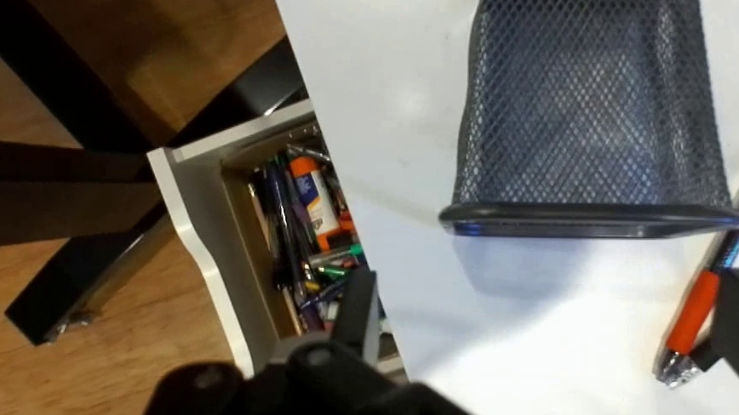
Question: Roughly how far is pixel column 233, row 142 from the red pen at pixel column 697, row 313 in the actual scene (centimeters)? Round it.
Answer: Just about 45 cm.

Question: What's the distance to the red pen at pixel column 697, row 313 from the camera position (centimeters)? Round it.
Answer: About 27 cm.

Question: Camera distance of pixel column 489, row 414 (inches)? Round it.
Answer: Estimated at 12 in.

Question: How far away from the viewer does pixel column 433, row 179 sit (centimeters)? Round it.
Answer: The camera is 30 cm from pixel column 433, row 179.

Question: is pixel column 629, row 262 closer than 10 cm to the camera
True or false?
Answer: False

